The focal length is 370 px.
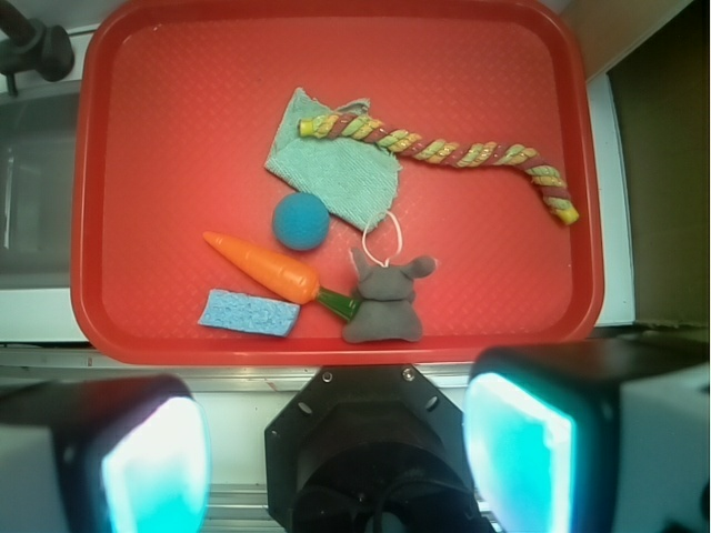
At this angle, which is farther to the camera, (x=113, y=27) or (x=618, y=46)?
(x=113, y=27)

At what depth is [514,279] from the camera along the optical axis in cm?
28.6

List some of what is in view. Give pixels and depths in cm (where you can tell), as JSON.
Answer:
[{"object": "orange carrot", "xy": [261, 267], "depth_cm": 27.2}, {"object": "blue ball", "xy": [301, 221], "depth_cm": 25.6}, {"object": "blue sponge", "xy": [249, 313], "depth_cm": 26.9}, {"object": "red tray", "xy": [168, 168], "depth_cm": 28.6}, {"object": "light blue cloth", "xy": [333, 168], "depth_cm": 28.2}, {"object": "multicolored rope", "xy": [444, 151]}]

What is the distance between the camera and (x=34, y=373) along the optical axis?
10.97 inches

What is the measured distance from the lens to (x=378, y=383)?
0.27 meters

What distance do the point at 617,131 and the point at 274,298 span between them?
32.2 centimetres

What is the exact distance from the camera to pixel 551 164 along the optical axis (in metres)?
0.29

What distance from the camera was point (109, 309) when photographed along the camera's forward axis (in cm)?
27.9

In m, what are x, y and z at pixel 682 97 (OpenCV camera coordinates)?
(0.250, -0.126, 0.232)

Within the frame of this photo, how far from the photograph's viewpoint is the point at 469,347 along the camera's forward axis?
27.4 centimetres

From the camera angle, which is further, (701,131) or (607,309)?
(607,309)

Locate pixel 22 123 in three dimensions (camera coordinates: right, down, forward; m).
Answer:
(-0.271, -0.127, 0.287)

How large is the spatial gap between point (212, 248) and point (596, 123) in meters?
0.34

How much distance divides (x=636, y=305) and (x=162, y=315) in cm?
38.8

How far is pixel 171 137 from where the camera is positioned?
28.7 cm

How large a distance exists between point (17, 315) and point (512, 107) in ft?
1.45

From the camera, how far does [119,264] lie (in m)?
0.28
